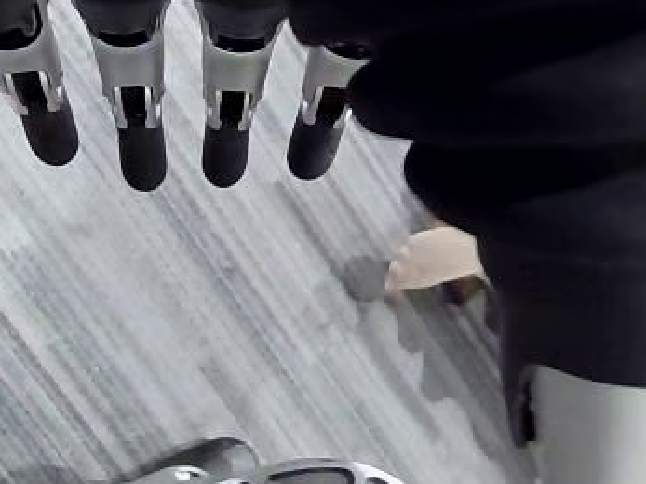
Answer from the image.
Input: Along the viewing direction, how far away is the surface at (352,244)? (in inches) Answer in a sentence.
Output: The z-distance from the camera to the surface at (352,244) is 26.9 in.
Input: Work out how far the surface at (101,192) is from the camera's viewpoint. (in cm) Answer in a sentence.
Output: The camera is separated from the surface at (101,192) by 55.3 cm.
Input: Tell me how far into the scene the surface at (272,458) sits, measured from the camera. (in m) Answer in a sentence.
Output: The camera is separated from the surface at (272,458) by 0.597 m.
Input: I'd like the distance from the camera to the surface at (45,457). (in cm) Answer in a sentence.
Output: The range from the camera to the surface at (45,457) is 49.8 cm.
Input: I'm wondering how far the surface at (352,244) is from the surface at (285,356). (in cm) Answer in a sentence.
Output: Measured in 3D, the distance from the surface at (285,356) to the surface at (352,244) is 15.8 cm.
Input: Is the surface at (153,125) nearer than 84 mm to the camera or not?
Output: no
